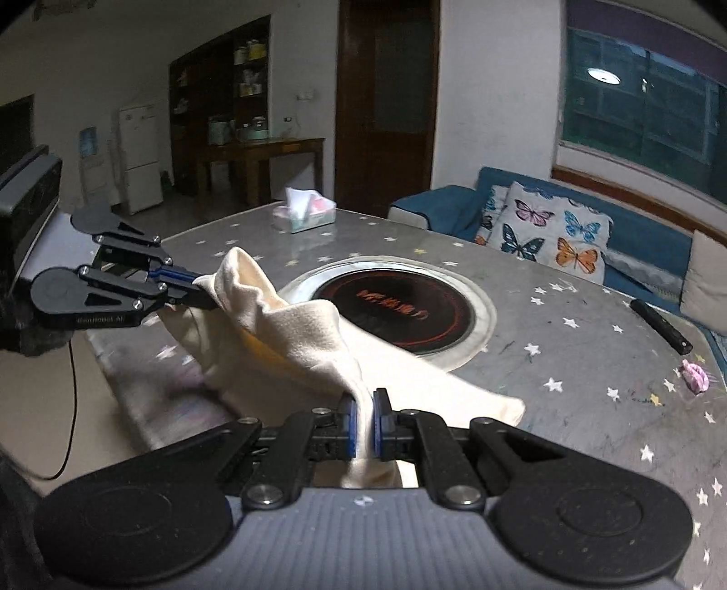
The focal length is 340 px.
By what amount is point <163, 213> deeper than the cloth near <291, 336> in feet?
by 10.4 feet

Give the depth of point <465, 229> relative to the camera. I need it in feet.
Around 5.7 feet.

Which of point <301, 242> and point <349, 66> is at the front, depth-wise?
Point <301, 242> sits closer.

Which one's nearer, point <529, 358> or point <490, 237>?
It's point <529, 358>.

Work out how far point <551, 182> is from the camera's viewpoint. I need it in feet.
It's about 5.3 feet away.

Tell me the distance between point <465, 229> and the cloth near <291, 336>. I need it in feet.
Somewhere around 5.7 feet.

